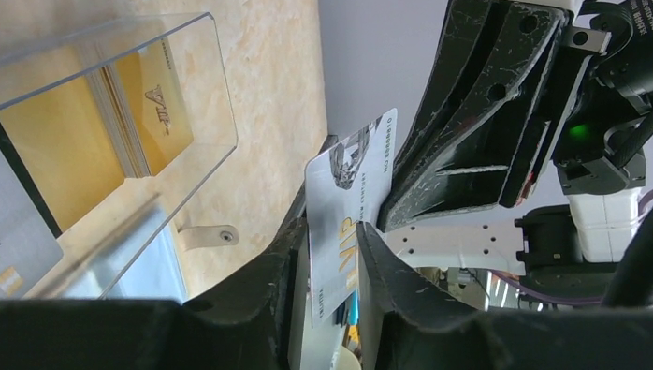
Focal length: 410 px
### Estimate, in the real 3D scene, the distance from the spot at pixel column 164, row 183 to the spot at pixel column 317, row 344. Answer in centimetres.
62.5 cm.

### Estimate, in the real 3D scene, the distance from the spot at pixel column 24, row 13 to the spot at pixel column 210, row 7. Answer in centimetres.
18.8 cm.

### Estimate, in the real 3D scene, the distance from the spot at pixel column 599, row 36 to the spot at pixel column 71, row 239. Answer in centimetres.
29.6 cm.

